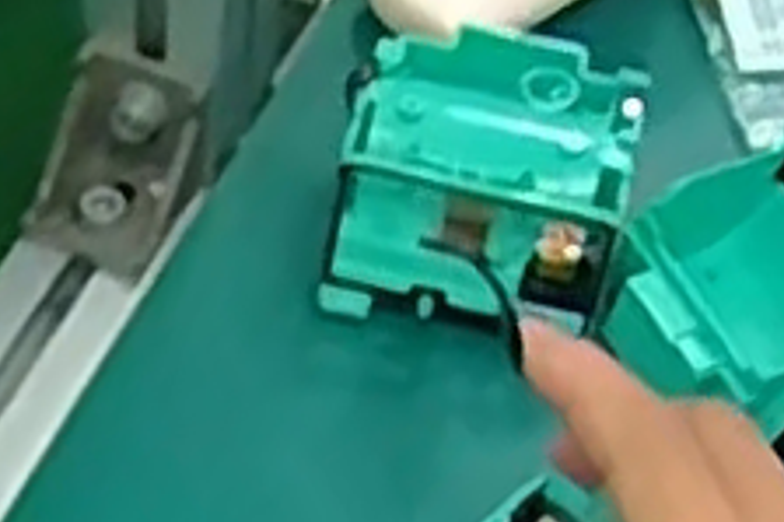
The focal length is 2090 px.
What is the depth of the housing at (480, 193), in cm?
55.2
